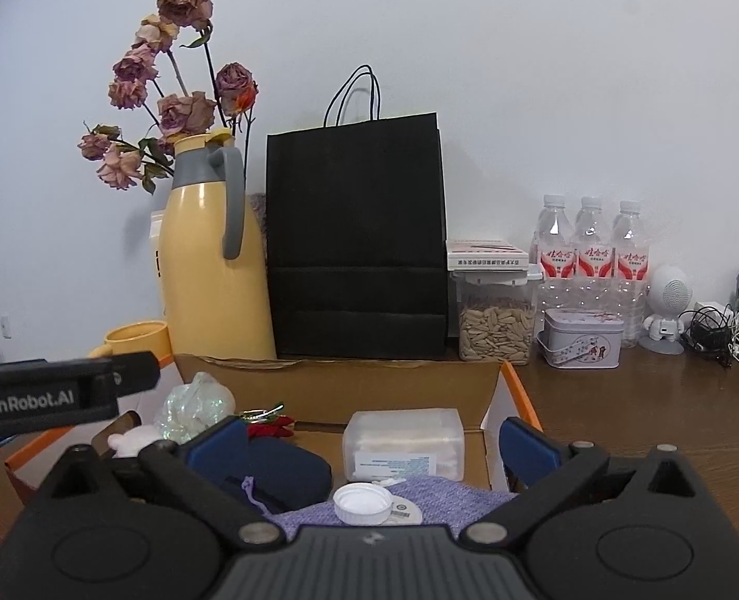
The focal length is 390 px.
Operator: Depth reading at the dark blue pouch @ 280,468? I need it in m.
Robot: 0.238
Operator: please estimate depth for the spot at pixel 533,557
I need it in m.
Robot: 0.045
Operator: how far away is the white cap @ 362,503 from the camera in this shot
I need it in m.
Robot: 0.176
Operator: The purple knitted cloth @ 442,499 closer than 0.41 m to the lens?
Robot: yes
